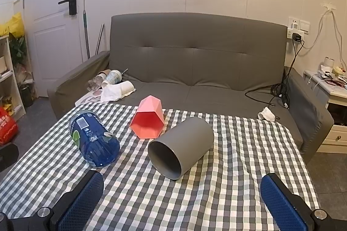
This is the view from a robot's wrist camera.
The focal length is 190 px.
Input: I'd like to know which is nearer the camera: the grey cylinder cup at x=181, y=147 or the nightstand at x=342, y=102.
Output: grey cylinder cup
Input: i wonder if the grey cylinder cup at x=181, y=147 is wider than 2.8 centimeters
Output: yes
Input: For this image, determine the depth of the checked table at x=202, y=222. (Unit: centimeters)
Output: 23
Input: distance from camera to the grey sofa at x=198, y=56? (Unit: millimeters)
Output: 1102
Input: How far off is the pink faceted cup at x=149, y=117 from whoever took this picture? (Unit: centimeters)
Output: 37
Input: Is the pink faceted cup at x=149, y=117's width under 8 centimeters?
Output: yes
